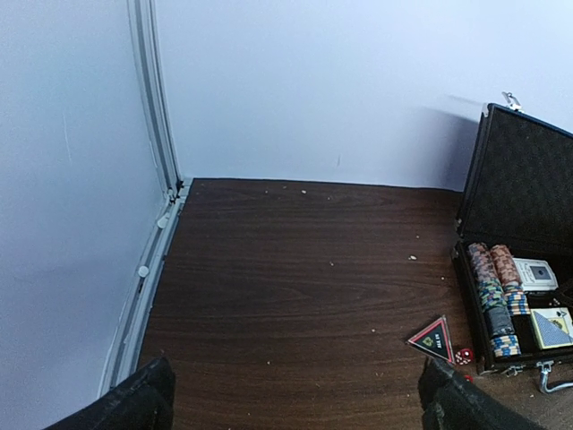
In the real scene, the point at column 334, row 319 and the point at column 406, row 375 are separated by 4.4 in, point to point.
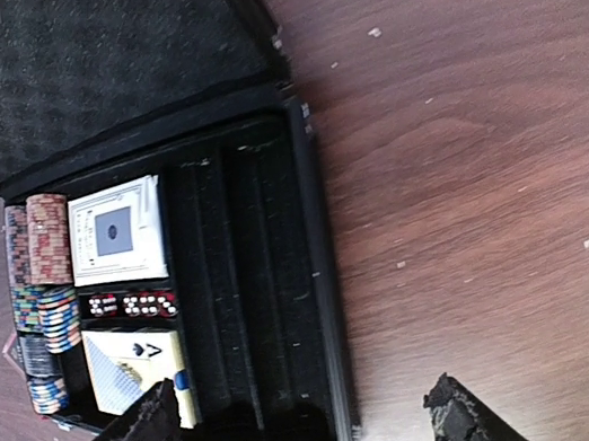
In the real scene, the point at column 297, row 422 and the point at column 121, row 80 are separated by 8.7 in, point to point.
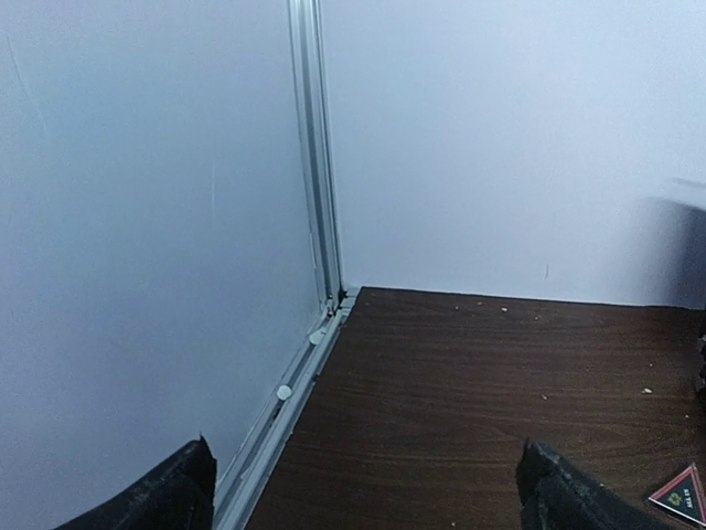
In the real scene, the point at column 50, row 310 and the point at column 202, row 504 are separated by 5.9 in, point to point.
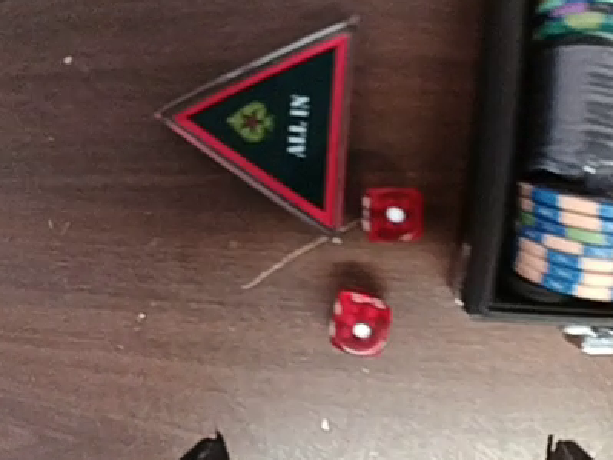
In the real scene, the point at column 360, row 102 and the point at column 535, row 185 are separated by 2.4 in, point to point.
